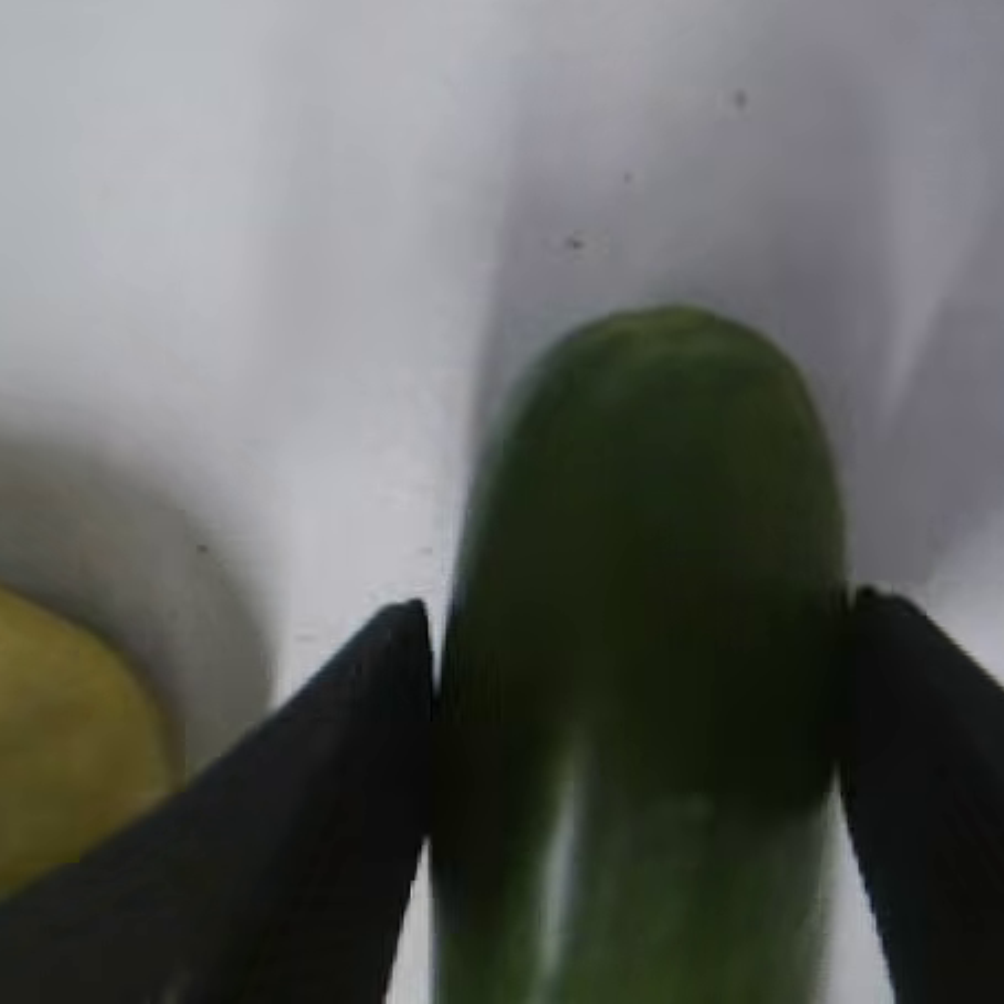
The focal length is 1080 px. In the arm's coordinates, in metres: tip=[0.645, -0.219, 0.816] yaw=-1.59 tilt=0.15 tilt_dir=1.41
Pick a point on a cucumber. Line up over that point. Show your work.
Cucumber: at (645, 433)
Spot straight below the gripper: (638, 661)
Error right in the image ≈ 0.001 m
Error up in the image ≈ 0.029 m
Image right, in the arm's axes = (cos(yaw), sin(yaw)) = (cos(-1.59), sin(-1.59)) = (-0.019, -1.000)
Image up, in the arm's axes = (-sin(yaw), cos(yaw)) = (1.000, -0.019)
Move = error right · image right + error up · image up = 0.001 · (-0.019, -1.000) + 0.029 · (1.000, -0.019) = (0.029, -0.002) m
Target = tip + move = (0.645, -0.219) + (0.029, -0.002) = (0.674, -0.221) m
Distance to move = √(0.029² + (-0.002)²) = 0.029 m
Lined up to begin with (within 0.02 m)? 0.029 ≥ 0.02, so no
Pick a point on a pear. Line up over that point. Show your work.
Pear: at (27, 742)
Spot straight below the gripper: (638, 661)
Error right in the image ≈ -0.065 m
Error up in the image ≈ -0.005 m
Image right, in the arm's axes = (cos(yaw), sin(yaw)) = (cos(-1.59), sin(-1.59)) = (-0.019, -1.000)
Image up, in the arm's axes = (-sin(yaw), cos(yaw)) = (1.000, -0.019)
Move = error right · image right + error up · image up = -0.065 · (-0.019, -1.000) + (-0.005) · (1.000, -0.019) = (-0.004, 0.065) m
Target = tip + move = (0.645, -0.219) + (-0.004, 0.065) = (0.641, -0.154) m
Distance to move = √((-0.004)² + 0.065²) = 0.065 m
Lined up to begin with (within 0.02 m)? 0.065 ≥ 0.02, so no
